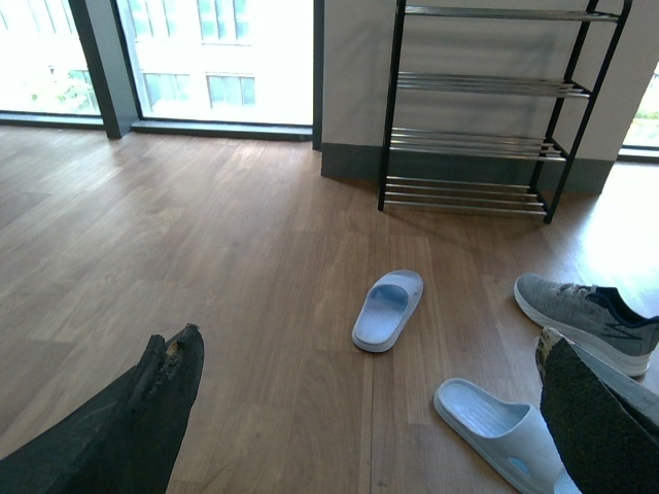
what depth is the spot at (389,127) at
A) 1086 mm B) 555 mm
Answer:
A
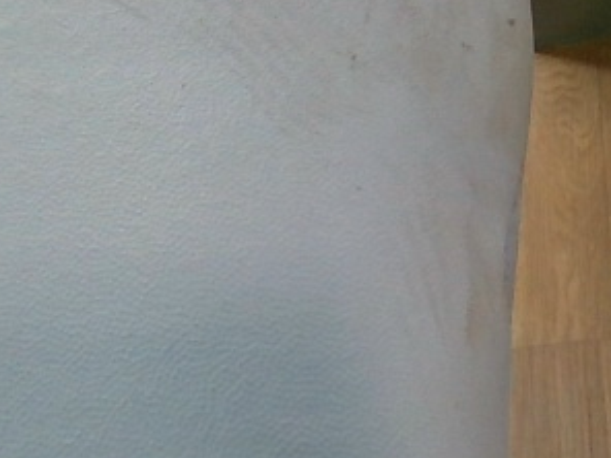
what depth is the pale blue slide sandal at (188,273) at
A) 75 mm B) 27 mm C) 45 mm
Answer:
A
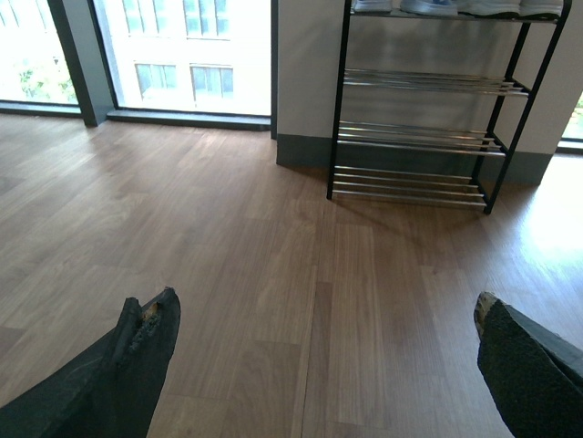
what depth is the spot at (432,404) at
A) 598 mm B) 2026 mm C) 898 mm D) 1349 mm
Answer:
A
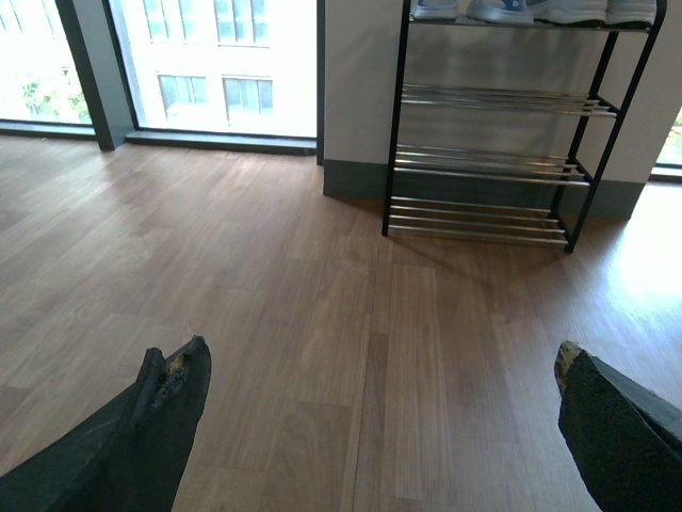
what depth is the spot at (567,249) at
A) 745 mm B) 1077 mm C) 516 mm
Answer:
B
